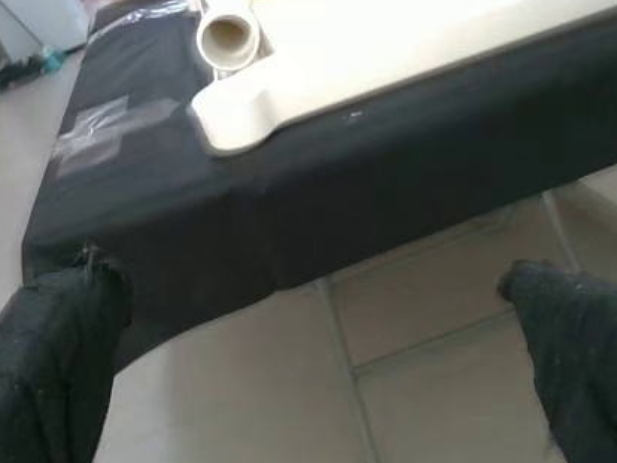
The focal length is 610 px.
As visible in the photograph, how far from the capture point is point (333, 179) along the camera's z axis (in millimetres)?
395

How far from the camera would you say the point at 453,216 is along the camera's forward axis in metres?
0.422

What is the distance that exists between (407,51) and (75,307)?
377 mm

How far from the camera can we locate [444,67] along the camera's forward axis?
0.432m

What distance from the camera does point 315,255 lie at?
41.2cm

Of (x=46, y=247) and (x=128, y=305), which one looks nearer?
(x=128, y=305)

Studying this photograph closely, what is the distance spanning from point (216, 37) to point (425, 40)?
160 mm

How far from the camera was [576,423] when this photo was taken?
86mm

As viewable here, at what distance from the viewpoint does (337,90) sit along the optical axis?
423mm

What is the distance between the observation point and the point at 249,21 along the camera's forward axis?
45.0 centimetres

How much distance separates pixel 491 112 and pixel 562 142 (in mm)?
58

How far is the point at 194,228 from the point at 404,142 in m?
0.147

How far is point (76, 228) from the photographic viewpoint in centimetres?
38.4

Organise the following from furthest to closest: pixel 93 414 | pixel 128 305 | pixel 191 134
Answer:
pixel 191 134, pixel 128 305, pixel 93 414

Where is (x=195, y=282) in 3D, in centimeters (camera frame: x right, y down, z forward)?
(-7.5, 3.4, 39.9)

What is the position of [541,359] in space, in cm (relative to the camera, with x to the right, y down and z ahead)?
(3.6, 2.0, 9.6)

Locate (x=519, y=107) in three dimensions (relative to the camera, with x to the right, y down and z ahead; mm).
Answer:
(138, -81, 402)

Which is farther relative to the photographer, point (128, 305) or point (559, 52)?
point (559, 52)

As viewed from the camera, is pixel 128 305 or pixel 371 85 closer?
pixel 128 305

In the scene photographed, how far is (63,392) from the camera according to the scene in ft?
0.240

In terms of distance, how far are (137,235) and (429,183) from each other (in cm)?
19.5

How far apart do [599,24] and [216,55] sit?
0.915ft

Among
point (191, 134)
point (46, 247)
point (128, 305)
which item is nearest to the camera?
point (128, 305)
